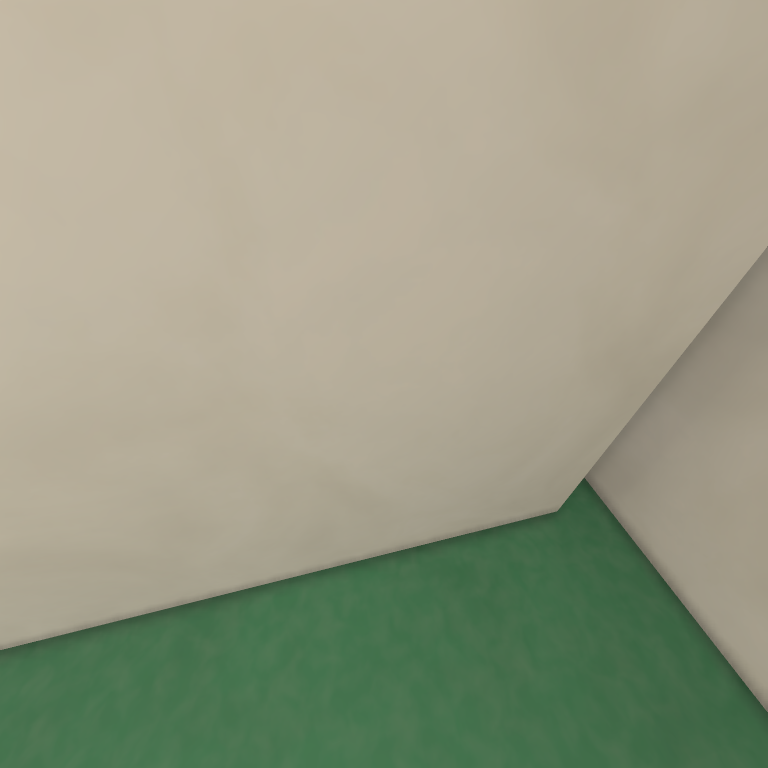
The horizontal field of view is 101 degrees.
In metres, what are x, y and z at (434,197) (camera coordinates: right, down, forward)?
(0.045, -0.165, 0.279)

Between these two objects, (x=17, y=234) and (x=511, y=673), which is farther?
(x=511, y=673)

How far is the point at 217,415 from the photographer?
1.273ft

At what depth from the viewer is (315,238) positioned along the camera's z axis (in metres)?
0.279

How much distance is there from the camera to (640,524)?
0.822 m

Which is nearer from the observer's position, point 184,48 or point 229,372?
point 184,48

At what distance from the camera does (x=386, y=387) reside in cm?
42.2

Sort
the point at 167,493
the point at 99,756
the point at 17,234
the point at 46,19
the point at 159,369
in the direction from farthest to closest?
1. the point at 99,756
2. the point at 167,493
3. the point at 159,369
4. the point at 17,234
5. the point at 46,19

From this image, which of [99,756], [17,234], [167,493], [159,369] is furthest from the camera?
[99,756]

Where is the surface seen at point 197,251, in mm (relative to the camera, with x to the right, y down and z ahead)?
(-157, -111, 265)

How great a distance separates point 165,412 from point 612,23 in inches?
20.93

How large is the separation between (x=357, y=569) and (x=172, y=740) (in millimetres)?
438

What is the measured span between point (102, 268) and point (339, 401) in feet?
0.863

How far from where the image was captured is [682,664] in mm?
665

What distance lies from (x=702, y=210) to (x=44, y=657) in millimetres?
1381

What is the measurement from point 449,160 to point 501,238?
0.094 metres

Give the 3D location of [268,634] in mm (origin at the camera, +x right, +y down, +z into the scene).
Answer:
(-259, 563, 707)

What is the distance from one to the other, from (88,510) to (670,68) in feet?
2.659

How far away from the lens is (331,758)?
0.574 metres

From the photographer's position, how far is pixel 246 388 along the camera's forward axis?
37.1 cm

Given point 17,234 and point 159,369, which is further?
point 159,369

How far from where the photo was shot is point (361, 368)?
39.0 centimetres

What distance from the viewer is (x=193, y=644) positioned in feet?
2.280
